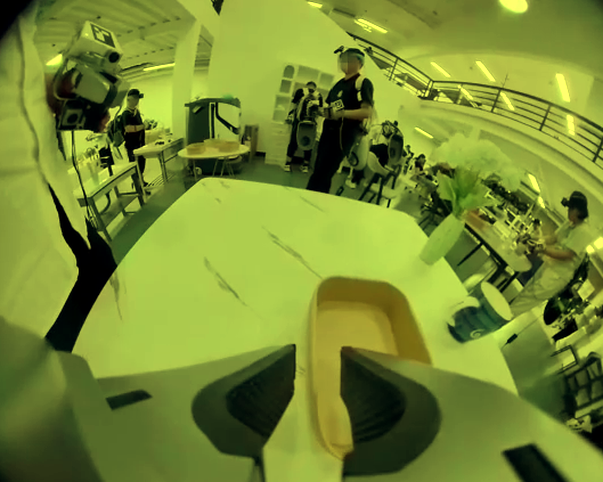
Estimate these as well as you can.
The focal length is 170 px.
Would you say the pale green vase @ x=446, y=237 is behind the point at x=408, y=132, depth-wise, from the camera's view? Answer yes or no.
No
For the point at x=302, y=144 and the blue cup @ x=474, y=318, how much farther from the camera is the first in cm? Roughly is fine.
252
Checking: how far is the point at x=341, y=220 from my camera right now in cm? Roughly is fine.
41
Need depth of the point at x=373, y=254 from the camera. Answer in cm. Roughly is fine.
33
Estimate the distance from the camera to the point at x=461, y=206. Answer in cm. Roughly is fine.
25
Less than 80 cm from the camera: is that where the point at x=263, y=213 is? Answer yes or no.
Yes
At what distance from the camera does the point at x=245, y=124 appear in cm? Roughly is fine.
277
